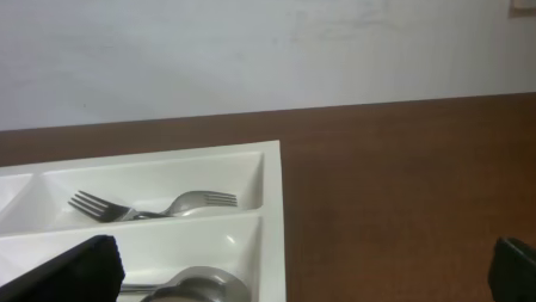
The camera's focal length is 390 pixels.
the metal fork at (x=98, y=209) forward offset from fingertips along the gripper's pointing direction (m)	0.25
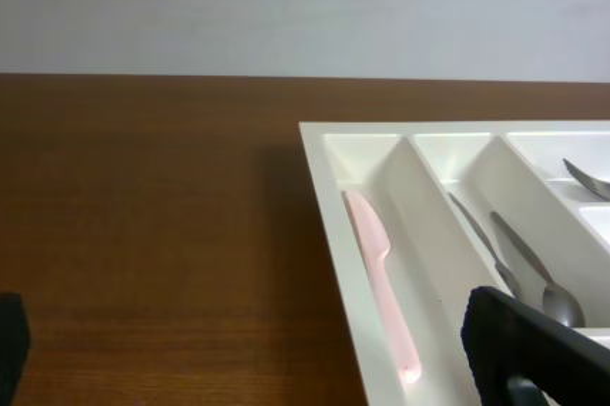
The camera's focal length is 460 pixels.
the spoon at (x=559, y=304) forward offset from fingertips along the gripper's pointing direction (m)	0.16
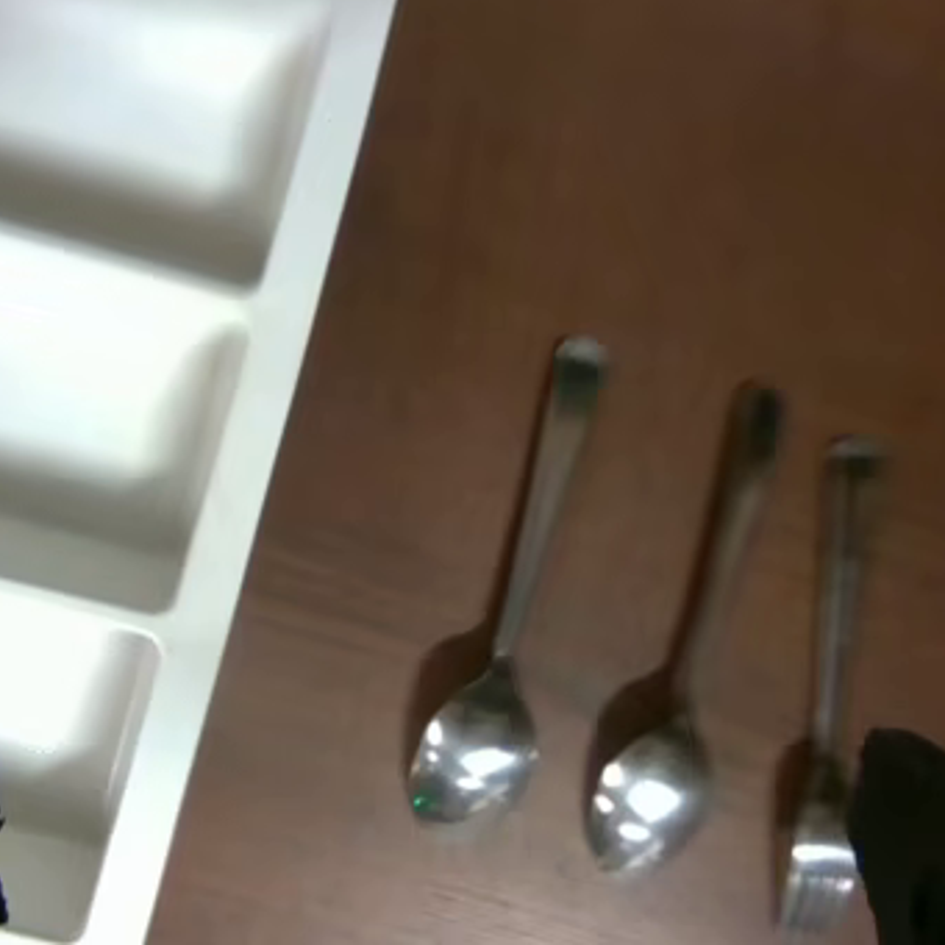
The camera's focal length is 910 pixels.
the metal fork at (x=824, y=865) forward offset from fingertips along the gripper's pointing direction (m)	0.17
